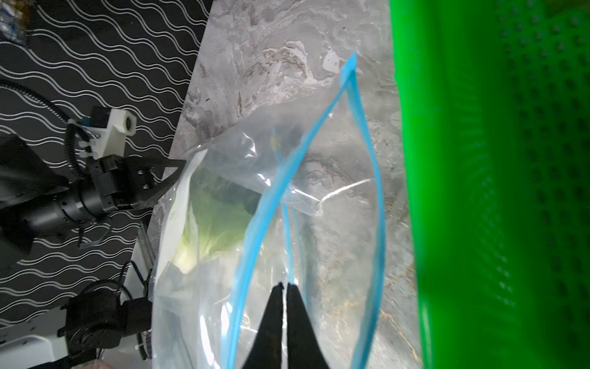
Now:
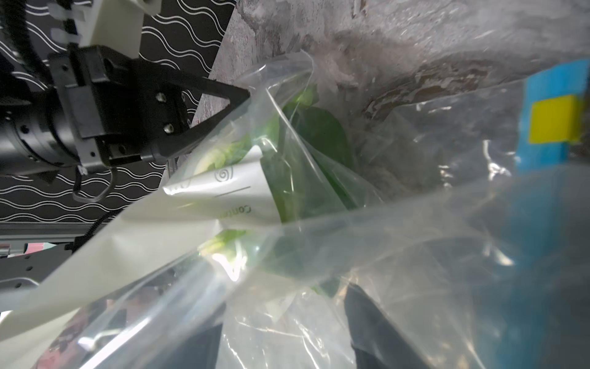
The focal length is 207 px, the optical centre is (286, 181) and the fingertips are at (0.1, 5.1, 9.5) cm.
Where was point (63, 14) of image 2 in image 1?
[86, 144]
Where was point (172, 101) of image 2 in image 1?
[146, 173]
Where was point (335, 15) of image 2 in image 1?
[231, 116]
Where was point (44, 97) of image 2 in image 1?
[76, 184]
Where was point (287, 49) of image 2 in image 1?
[213, 135]
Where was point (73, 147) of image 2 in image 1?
[97, 204]
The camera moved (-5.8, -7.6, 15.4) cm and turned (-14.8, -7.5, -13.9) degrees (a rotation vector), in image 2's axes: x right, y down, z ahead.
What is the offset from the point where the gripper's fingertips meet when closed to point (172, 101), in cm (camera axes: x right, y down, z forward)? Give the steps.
Same point in image 1: (146, 173)
Lens distortion: small, but non-square pixels can throw off triangulation
Estimated depth ≈ 17.1 cm
Right of the camera ≈ -9.4 cm
Down from the camera ≈ -6.1 cm
Offset = (right, down, depth) − fingertips = (-9.4, -6.1, 17.1) − (0.1, 5.1, 9.5) = (-9.5, -11.2, 7.6) cm
Is that point where the fingertips would close? no
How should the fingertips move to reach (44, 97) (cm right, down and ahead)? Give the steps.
Same point in image 1: (76, 184)
Lens distortion: small
Corrected for the turn = (76, 184) rotated by (14.8, 7.5, 13.9) degrees = (126, 87)
Parallax in x = 126 − 44 = 82 px
Pixels from centre = 126 − 286 = -160 px
Depth = (focal length × move right − pixels from centre × move ahead) ÷ parallax = (207 × (-5.8) − (-160) × 15.4) ÷ 82 = (-1200.6 − (-2464)) ÷ 82 = 1263.4 ÷ 82 = 15.4 cm
Right of the camera ≈ -18.1 cm
Down from the camera ≈ -5.8 cm
Offset = (right, down, depth) − fingertips = (-18.1, -5.8, 15.4) − (0.1, 5.1, 9.5) = (-18.2, -10.9, 5.9) cm
Is that point where the fingertips would close? no
